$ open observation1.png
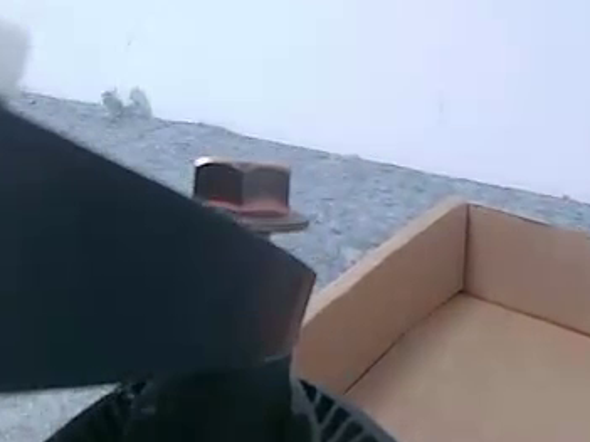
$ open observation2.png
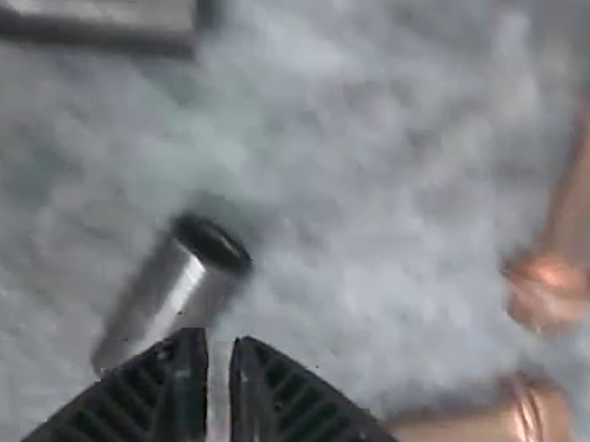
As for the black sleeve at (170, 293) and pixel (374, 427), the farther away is the black sleeve at (170, 293).
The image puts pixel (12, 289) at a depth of 163 mm.
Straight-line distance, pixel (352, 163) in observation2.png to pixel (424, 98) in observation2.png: 18 mm.
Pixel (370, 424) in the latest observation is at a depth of 110 mm.
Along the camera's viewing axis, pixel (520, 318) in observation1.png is 318 mm out.
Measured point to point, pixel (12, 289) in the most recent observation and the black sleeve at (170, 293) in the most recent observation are 42 mm apart.
